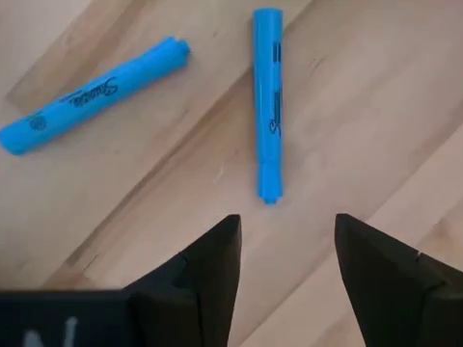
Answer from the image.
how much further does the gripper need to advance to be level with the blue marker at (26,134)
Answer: 7.8 cm
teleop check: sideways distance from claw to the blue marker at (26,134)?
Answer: Left by 14.6 cm
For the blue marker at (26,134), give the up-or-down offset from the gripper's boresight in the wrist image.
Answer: Up by 1.7 cm
